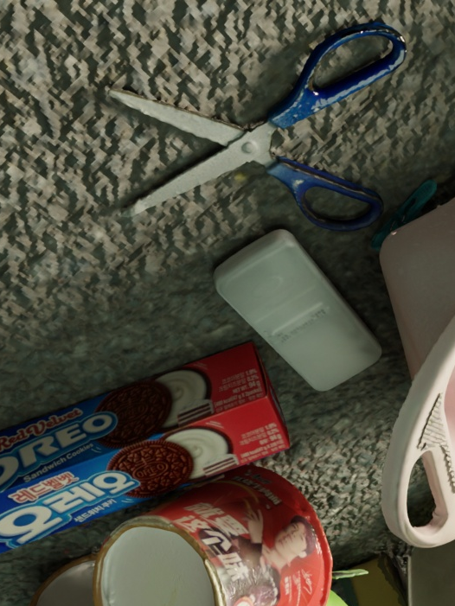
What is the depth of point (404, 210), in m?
0.468
